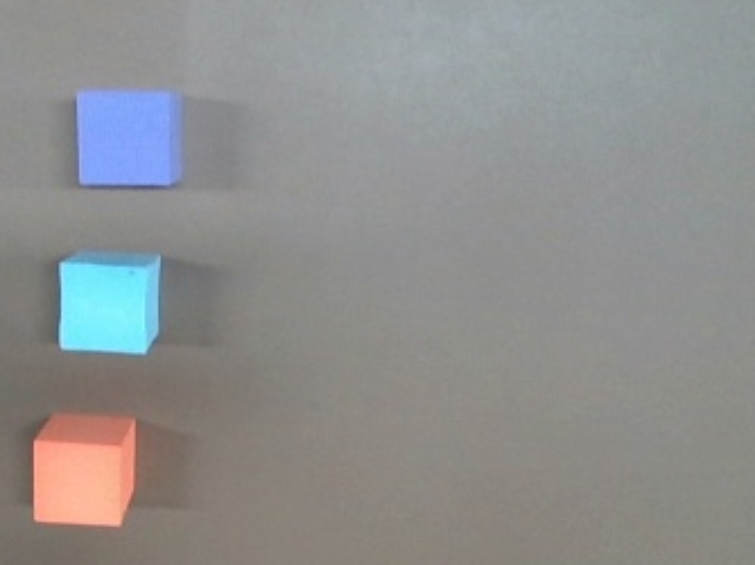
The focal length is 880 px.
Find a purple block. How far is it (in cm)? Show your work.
Pixel: (127, 138)
Opposite edges: (77, 138), (181, 138)
Apparent span = 181 - 77 = 104 px
True span ≈ 6.7 cm
Depth = focal length × true span / apparent span = 880 × 6.7 / 104 = 56.7 cm
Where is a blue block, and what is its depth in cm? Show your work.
Pixel: (105, 306)
Opposite edges: (107, 352), (111, 255)
Apparent span = √((111 - 107)² + (352 - 255)²) = 97 px
True span ≈ 6.5 cm
Depth = focal length × true span / apparent span = 880 × 6.5 / 97 = 59.0 cm
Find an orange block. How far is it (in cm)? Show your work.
Pixel: (82, 466)
Opposite edges: (84, 414), (84, 525)
Apparent span = 525 - 414 = 111 px
True span ≈ 8.0 cm
Depth = focal length × true span / apparent span = 880 × 8.0 / 111 = 63.4 cm
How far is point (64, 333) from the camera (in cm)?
58.9
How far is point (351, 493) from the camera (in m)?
0.67
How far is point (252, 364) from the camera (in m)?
0.65
